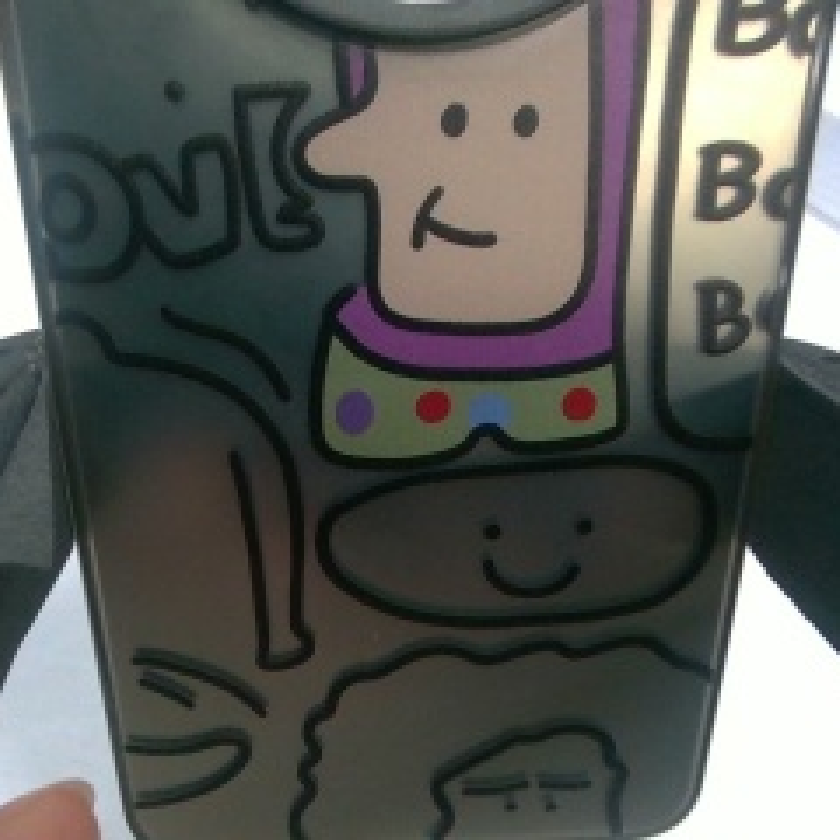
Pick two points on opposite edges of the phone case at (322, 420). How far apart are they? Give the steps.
True size: about 6.8 cm
Endpoints: (61, 420), (757, 420)
Size in pixels = 757 - 61 = 696 px
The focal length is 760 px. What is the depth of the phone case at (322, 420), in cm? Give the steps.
Depth = focal length * true size / size in pixels = 760 * 6.8 / 696 = 7.4 cm
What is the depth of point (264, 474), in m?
0.072
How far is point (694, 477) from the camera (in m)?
0.076
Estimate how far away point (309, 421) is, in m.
0.070
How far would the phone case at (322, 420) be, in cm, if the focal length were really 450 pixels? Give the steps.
Depth = focal length * true size / size in pixels = 450 * 6.8 / 696 = 4.4 cm
